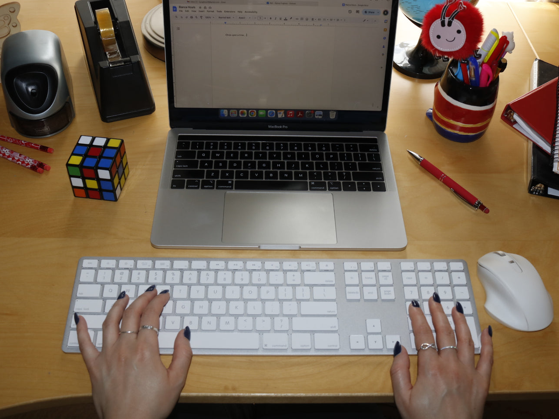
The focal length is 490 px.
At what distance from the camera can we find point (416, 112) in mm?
1035

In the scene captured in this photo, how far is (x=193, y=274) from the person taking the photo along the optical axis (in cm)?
75

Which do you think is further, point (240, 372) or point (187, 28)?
point (187, 28)

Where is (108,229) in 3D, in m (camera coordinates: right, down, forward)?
(-0.29, 0.03, 0.83)

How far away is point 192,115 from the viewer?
0.93 m

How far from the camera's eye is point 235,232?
813 millimetres

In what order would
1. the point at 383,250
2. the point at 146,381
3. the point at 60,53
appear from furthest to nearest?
the point at 60,53, the point at 383,250, the point at 146,381

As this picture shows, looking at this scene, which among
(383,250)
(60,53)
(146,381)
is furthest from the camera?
(60,53)

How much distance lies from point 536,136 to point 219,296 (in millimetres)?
660

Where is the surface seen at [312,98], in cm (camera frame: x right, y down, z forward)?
(6, -21, 91)

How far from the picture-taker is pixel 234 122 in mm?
936

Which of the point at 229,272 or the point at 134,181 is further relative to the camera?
the point at 134,181

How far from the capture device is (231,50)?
87cm

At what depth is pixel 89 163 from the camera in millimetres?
806

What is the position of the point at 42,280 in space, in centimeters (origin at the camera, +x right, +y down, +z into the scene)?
(-37, 11, 76)

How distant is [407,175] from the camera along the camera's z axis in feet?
3.02

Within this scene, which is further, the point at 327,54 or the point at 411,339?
the point at 327,54

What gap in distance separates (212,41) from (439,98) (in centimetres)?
44

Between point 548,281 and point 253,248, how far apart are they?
480 millimetres

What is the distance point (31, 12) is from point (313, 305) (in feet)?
3.40

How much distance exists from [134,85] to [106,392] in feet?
1.90

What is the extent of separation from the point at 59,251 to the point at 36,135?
0.93ft

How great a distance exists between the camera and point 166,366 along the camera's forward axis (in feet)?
2.23
